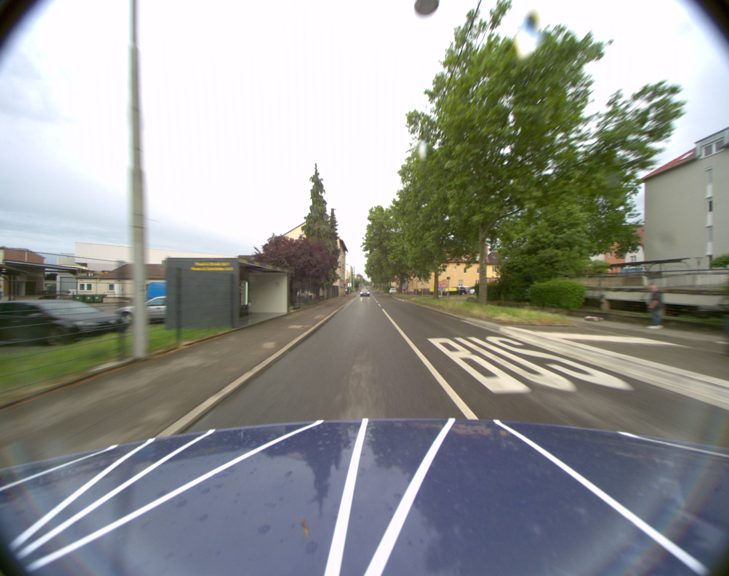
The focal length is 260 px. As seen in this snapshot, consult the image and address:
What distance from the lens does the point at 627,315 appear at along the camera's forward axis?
42.0ft

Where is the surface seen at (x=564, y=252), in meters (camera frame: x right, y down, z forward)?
(13.72, -2.61, 17.70)

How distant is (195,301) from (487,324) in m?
10.9

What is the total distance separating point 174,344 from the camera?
6.34 meters

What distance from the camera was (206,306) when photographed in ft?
28.8

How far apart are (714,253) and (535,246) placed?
17.2 metres

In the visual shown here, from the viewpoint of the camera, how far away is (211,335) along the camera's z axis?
7992mm

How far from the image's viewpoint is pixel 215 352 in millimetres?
6402

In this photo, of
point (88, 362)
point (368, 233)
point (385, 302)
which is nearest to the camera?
point (88, 362)

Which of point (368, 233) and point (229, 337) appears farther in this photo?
point (368, 233)

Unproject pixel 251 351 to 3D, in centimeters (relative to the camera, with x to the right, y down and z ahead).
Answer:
(-301, 158, 675)

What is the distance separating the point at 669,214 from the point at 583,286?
24237 mm

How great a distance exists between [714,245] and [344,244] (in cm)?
4287

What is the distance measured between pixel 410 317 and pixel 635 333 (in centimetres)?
893

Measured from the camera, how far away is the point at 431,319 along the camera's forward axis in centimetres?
1307

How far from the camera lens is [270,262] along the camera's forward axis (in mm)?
18943

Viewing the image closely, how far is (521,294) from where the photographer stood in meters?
20.2

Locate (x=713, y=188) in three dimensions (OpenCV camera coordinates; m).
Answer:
(31.69, -9.31, 23.31)

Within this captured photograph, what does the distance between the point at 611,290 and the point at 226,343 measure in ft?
62.5

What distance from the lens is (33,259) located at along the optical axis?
47551 millimetres

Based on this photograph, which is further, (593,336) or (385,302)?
(385,302)

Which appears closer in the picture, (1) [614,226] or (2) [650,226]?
(2) [650,226]

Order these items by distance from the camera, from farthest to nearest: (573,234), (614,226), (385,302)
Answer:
(614,226) > (385,302) > (573,234)
